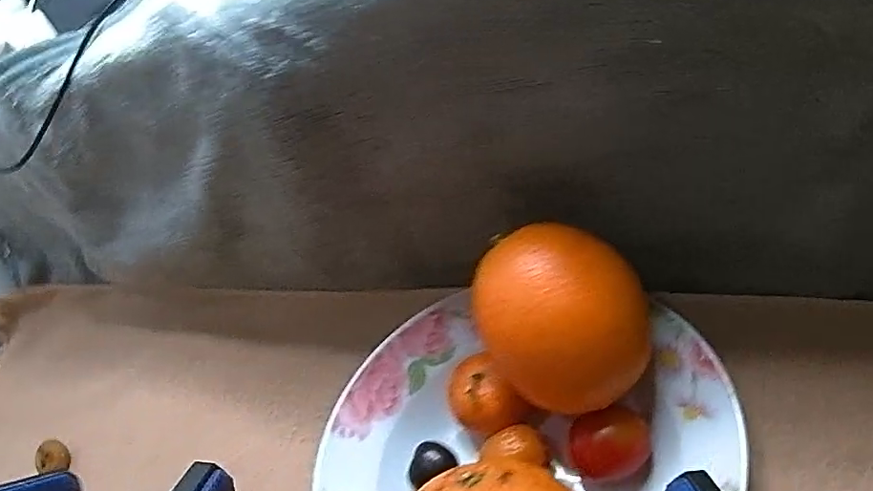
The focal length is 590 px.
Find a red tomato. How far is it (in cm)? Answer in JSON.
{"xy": [609, 440], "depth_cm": 21.9}
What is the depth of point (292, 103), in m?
0.210
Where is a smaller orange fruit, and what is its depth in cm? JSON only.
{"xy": [517, 443], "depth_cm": 23.6}
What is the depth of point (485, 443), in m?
0.246
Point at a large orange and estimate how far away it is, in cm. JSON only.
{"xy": [561, 313], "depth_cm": 20.2}
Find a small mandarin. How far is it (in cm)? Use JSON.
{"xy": [481, 392], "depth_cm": 24.5}
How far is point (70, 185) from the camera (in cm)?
31.1
